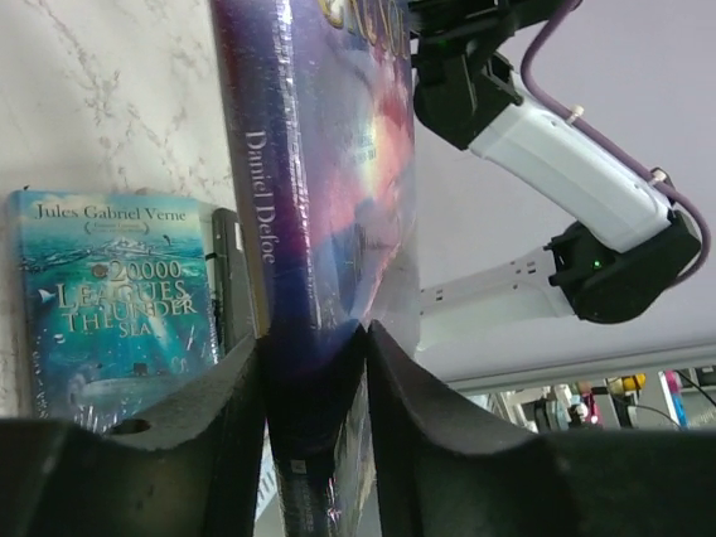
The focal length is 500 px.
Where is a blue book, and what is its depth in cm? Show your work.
Location: (112, 264)
Edges: (24, 315), (209, 296)
Span in pixels = sqrt((209 - 24)^2 + (315 - 296)^2) = 186 px
Physical span: about 14.9 cm
Distance = focal length * physical span / span in pixels = 500 * 14.9 / 186 = 40.1 cm
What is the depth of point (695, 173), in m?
0.687
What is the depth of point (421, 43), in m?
0.349
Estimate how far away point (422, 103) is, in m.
0.364
